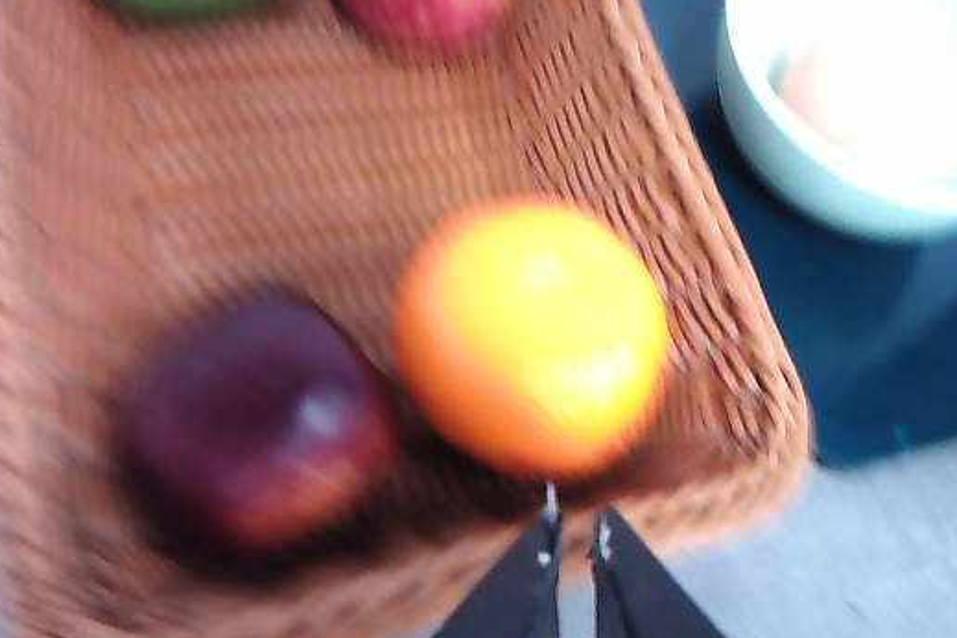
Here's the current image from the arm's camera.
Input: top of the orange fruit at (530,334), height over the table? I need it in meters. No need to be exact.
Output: 0.07
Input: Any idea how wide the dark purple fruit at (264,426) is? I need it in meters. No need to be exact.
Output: 0.06
